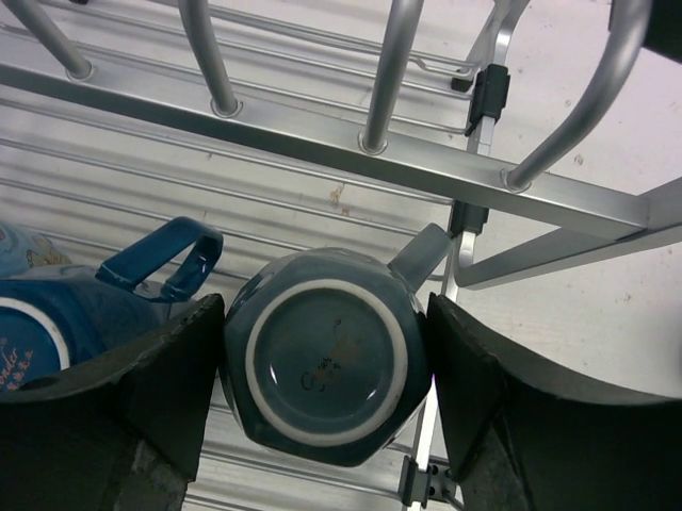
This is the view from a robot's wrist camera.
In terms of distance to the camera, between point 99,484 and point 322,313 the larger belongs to point 322,313.
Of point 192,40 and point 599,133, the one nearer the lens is point 192,40.
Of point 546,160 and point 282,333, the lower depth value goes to point 546,160.
